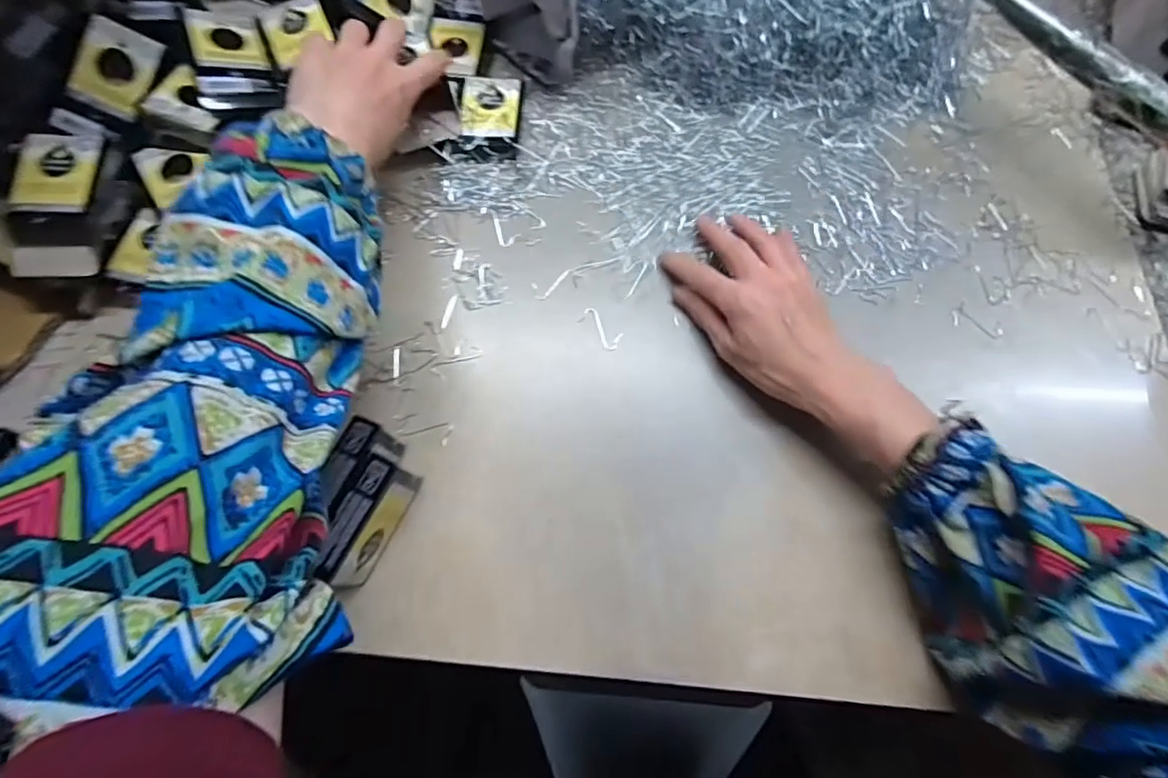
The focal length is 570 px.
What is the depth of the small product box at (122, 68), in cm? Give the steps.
Endpoints: (132, 28), (98, 112)
Physical size ≈ 6.7 cm
Apparent size = √((132 − 98)² + (112 − 28)²) = 91 px
Distance = focal length × physical size ÷ apparent size = 570 × 6.7 ÷ 91 = 42.0 cm
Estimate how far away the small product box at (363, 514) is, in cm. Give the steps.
Endpoints: (397, 466), (327, 583)
Physical size ≈ 8.2 cm
Apparent size = √((397 − 327)² + (583 − 466)²) = 136 px
Distance = focal length × physical size ÷ apparent size = 570 × 8.2 ÷ 136 = 34.4 cm
